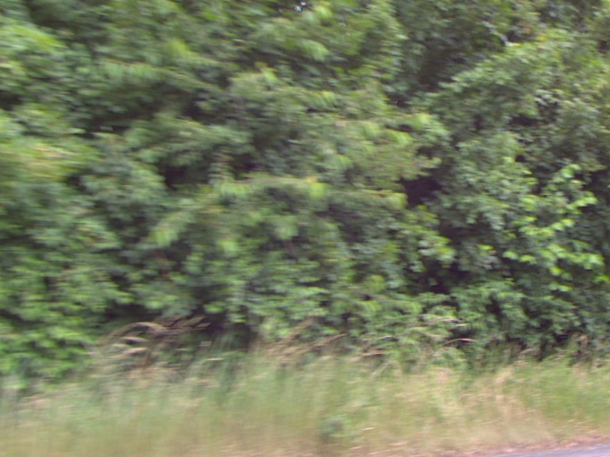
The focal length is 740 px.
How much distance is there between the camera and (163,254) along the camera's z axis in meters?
6.46

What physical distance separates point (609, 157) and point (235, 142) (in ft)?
15.9

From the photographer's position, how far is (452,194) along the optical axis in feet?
25.0

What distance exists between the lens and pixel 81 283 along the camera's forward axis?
18.2 ft

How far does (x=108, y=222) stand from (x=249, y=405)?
6.27 feet

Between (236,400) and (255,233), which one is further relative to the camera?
(255,233)

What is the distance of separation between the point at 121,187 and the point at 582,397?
4.72 meters

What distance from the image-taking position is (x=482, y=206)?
24.4ft

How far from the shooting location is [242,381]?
597 cm

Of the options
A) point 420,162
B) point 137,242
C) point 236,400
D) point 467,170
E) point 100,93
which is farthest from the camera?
point 467,170

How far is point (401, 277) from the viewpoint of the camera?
8.15 metres

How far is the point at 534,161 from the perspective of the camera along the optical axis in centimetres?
874

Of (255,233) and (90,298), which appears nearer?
(90,298)

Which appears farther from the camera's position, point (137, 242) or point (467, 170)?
point (467, 170)

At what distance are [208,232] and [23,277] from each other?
149 cm

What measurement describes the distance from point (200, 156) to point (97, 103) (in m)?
1.09

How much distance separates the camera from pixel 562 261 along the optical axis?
8.61 m

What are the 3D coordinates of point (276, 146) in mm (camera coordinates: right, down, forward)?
(-267, -731, 6988)

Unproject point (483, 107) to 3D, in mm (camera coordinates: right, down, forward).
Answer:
(1765, -1139, 7341)

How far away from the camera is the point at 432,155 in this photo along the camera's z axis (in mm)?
7466

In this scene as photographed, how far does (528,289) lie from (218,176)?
154 inches

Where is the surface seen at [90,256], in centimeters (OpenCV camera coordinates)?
(-168, 21, 580)

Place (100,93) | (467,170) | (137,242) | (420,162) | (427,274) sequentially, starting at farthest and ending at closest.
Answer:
(427,274) → (467,170) → (420,162) → (100,93) → (137,242)
